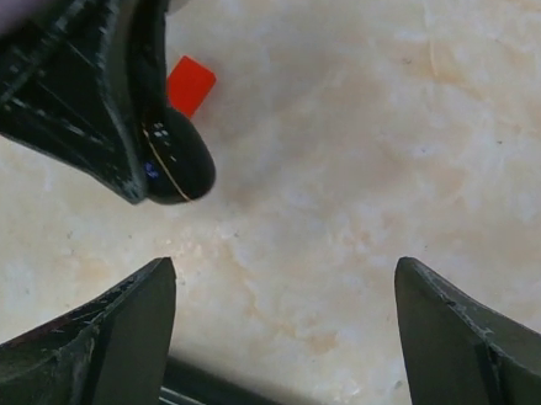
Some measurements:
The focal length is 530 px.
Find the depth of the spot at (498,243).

35.9cm

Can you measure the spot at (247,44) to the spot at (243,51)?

0.5cm

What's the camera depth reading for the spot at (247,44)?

37.7cm

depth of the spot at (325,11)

37.8cm

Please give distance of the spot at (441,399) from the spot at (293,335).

26.1cm

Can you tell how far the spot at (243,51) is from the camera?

37.6cm

